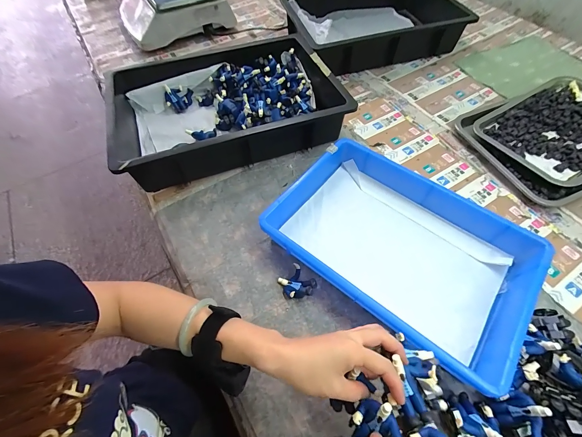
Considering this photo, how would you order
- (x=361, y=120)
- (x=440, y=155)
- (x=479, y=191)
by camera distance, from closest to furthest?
(x=479, y=191) < (x=440, y=155) < (x=361, y=120)

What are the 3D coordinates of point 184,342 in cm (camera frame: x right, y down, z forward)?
(-11.6, 13.4, 29.0)

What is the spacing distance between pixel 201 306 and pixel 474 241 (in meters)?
0.440

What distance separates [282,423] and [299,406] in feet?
0.090

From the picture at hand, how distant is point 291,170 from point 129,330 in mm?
385

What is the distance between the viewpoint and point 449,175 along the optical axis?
542 millimetres

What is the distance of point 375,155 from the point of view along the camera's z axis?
0.490 meters

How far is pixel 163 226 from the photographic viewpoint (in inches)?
19.09

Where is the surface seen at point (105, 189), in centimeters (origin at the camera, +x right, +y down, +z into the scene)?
(-115.3, -18.1, 166.2)

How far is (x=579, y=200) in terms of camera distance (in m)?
0.504

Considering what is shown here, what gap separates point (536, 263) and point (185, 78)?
0.771 meters

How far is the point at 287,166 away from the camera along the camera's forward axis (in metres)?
0.559

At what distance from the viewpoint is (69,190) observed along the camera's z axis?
5.555 feet

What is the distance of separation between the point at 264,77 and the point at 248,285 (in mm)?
483

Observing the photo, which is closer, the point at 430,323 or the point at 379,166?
the point at 430,323

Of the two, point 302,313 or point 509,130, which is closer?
point 302,313

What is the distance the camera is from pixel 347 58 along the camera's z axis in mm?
697

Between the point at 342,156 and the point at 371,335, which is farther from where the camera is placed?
the point at 342,156

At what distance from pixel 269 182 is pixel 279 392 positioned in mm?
356

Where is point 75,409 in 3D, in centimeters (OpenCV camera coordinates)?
(-14.0, 12.4, 17.4)

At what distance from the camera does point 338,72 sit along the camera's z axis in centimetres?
73.3

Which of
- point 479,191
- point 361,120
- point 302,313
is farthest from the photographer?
point 361,120

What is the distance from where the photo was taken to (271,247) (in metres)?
0.458
